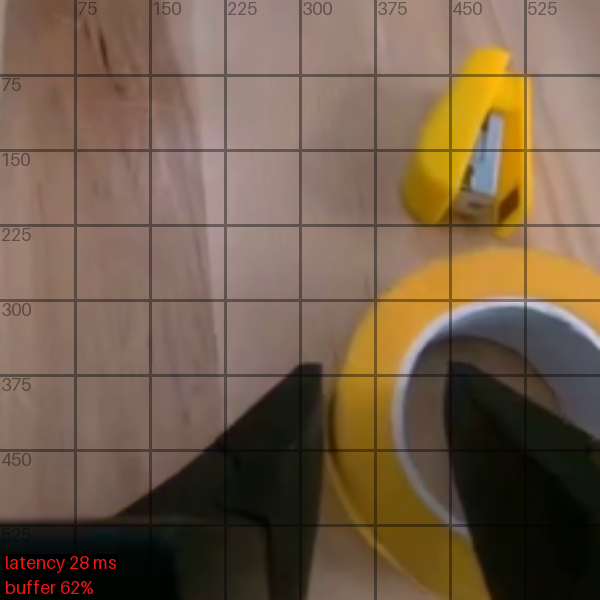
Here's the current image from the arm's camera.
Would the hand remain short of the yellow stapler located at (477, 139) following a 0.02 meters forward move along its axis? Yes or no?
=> Yes.
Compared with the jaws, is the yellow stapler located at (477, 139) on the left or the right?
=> To center on the yellow stapler located at (477, 139), the arm must translate right.
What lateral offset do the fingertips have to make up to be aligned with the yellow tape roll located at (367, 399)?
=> The lateral shift required before the jaws line up with the yellow tape roll located at (367, 399) is 0.005 meters left.
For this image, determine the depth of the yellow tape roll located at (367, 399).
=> The yellow tape roll located at (367, 399) has a depth from the camera of 0.098 meters.
